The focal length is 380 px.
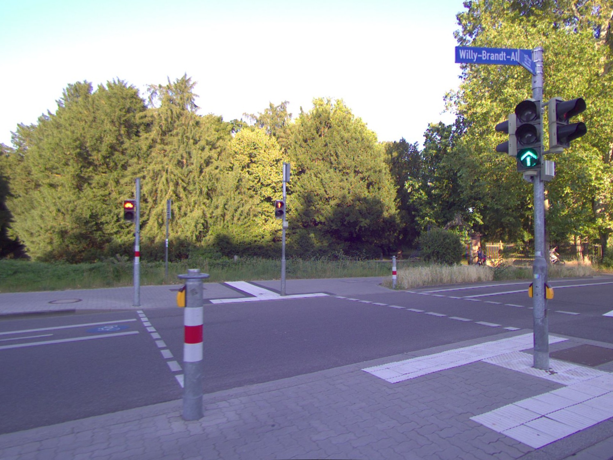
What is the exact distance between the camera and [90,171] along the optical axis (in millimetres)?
31836

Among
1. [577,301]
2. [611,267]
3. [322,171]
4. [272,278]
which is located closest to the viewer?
[577,301]

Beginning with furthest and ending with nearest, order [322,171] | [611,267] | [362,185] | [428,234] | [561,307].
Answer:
[322,171]
[362,185]
[428,234]
[611,267]
[561,307]

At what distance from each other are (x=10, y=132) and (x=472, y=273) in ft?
153

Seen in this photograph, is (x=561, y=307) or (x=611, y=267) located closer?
(x=561, y=307)

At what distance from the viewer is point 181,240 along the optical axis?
30673 millimetres

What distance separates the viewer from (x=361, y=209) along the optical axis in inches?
1330

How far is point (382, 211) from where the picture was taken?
36.1 meters

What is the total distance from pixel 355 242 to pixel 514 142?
3465 centimetres

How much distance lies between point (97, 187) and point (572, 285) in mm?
32883

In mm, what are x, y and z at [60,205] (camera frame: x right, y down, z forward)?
(-17335, -1644, 27303)

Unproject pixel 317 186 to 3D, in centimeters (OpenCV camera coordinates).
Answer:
(103, -388, 3512)

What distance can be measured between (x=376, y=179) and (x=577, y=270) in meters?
18.3

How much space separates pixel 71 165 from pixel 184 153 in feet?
27.8

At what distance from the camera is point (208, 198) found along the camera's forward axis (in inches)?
1308

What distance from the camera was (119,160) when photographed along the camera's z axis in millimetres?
32346

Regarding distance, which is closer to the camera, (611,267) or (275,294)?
(275,294)

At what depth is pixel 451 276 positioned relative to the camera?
52.4ft

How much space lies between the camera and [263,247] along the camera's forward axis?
32424 mm

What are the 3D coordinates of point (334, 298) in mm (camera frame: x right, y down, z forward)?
(839, 1935, 11155)

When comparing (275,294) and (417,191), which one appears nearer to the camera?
(275,294)

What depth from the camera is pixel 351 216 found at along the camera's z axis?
111ft

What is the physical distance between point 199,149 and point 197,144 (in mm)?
1462
